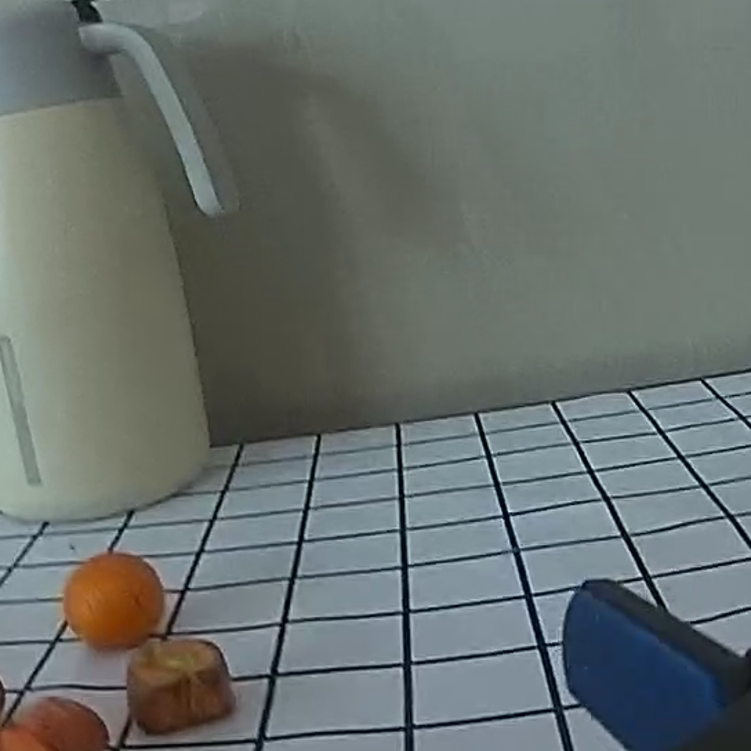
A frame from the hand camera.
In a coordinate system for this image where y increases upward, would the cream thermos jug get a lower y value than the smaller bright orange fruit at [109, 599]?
no

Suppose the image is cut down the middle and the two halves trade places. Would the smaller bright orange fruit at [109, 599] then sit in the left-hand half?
no

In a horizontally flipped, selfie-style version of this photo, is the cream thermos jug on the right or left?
right

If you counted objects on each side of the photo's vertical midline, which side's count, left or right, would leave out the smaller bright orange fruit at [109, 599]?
right

